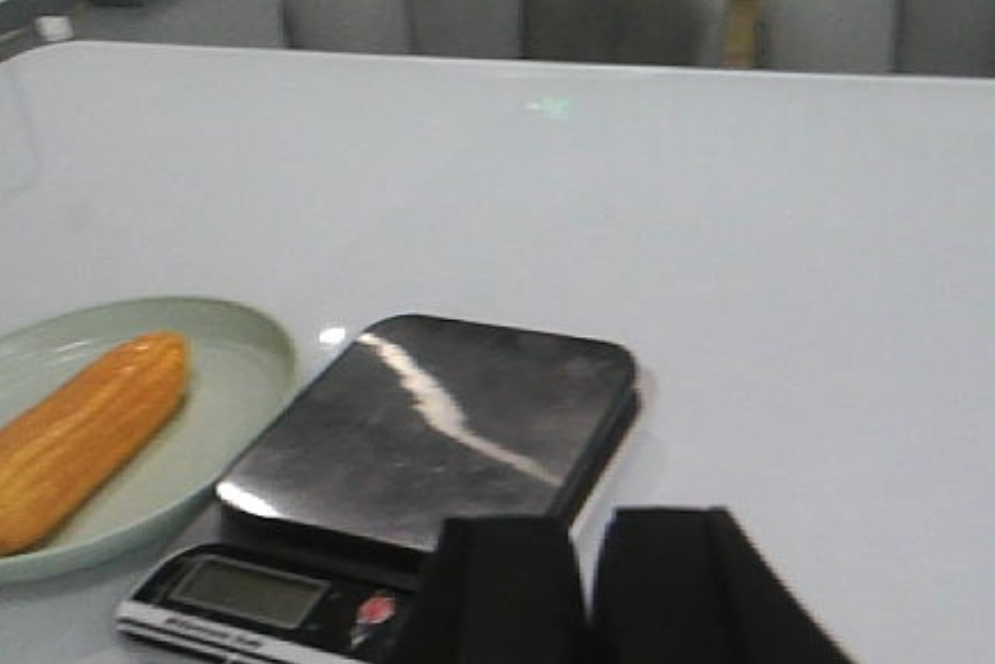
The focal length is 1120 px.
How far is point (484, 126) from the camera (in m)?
0.838
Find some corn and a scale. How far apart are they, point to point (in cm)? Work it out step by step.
Corn: pixel (23, 482), depth ~ 45.0 cm
Scale: pixel (443, 418), depth ~ 45.9 cm
Difference across the image ~ 16.7 cm
Depth difference = 45.9 - 45.0 = 0.9 cm
Straight-line distance = sqrt(difference across the image**2 + depth difference**2) = sqrt(16.7**2 + 0.9**2) = 16.7 cm
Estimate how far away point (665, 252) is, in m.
0.644
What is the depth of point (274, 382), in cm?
54.0
